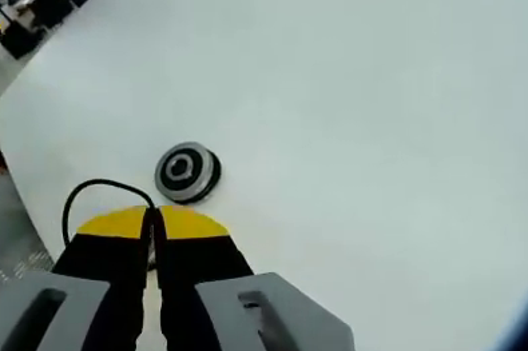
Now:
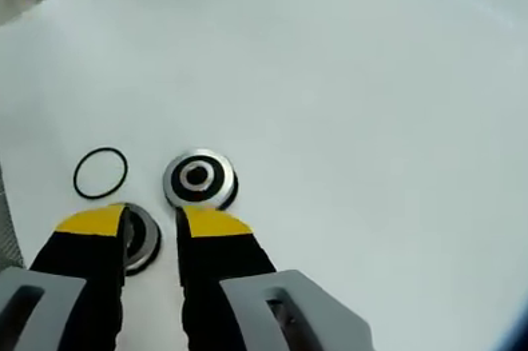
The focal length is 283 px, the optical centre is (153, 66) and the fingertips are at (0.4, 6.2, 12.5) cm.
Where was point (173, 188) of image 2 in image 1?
[162, 183]
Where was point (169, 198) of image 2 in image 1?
[161, 191]
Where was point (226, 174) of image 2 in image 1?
[204, 159]
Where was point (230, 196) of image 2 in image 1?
[212, 178]
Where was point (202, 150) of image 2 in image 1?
[182, 144]
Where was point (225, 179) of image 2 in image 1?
[203, 164]
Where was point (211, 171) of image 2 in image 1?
[190, 160]
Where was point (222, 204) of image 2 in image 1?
[208, 184]
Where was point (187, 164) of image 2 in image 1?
[171, 160]
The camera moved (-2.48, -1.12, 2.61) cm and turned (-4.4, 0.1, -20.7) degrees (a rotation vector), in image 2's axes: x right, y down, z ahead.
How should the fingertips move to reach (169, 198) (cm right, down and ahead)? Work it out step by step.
Same point in image 1: (161, 191)
Lens distortion: too large to triangulate
Depth: about 14.8 cm
Right of the camera: about 0.9 cm
Down from the camera: about 7.5 cm
Offset = (right, down, depth) - fingertips = (0.9, 7.5, 14.8) - (0.4, 6.2, 12.5) = (0.5, 1.3, 2.3) cm
Between the fingers? no
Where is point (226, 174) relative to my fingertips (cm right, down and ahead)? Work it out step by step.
Same point in image 1: (204, 159)
Lens distortion: too large to triangulate
Depth: about 14.8 cm
Right of the camera: about 4.1 cm
Down from the camera: about 6.1 cm
Offset = (right, down, depth) - fingertips = (4.1, 6.1, 14.8) - (0.4, 6.2, 12.5) = (3.7, -0.1, 2.3) cm
Between the fingers? no
